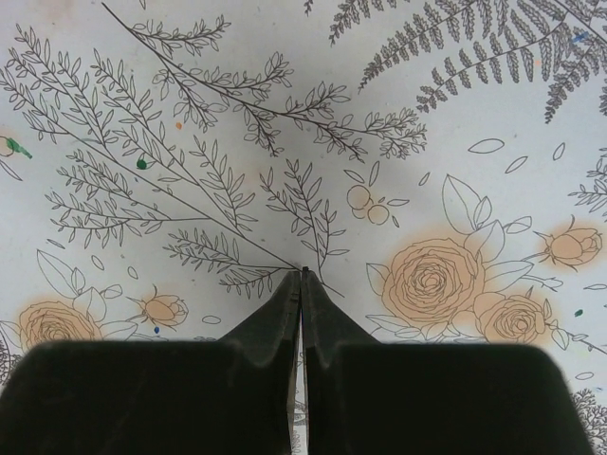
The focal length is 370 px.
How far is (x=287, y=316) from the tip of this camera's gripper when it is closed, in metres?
0.053

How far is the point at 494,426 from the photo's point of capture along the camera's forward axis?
0.029 m

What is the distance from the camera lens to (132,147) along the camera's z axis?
142 millimetres

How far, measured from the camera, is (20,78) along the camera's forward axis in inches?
5.35

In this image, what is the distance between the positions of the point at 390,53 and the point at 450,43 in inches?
0.79

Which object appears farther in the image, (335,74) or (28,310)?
(28,310)

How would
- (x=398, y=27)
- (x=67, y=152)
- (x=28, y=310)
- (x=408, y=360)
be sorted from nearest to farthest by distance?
(x=408, y=360) < (x=398, y=27) < (x=67, y=152) < (x=28, y=310)

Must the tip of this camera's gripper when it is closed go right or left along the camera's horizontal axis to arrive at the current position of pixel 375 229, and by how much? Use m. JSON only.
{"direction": "right", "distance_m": 0.030}

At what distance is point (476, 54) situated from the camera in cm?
12.5

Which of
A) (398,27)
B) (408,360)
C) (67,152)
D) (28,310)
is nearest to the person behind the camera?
(408,360)

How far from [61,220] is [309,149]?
0.108m

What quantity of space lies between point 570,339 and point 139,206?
0.627 ft

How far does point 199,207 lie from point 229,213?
12mm

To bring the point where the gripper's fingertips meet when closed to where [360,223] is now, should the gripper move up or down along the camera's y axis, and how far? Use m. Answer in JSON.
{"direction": "up", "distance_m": 0.022}

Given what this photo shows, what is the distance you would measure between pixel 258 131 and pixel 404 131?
0.053 m

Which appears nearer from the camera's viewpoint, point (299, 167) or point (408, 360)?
point (408, 360)

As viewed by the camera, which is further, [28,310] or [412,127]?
[28,310]

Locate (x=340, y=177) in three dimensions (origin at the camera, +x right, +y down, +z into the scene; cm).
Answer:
(1.4, -2.1, 14.2)

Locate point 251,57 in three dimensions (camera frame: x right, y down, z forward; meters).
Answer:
(-0.018, -0.061, 0.129)

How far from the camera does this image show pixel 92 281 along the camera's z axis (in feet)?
0.535

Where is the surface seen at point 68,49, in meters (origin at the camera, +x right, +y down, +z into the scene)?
(-0.084, -0.065, 0.132)

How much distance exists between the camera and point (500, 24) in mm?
122

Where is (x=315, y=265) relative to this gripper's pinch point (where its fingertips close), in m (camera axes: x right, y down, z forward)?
(0.006, -0.005, 0.006)

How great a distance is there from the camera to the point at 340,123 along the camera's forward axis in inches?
5.33

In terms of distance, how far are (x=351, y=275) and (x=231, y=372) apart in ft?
0.408

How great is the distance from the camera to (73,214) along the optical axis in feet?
0.502

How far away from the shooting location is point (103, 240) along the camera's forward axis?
15.6 cm
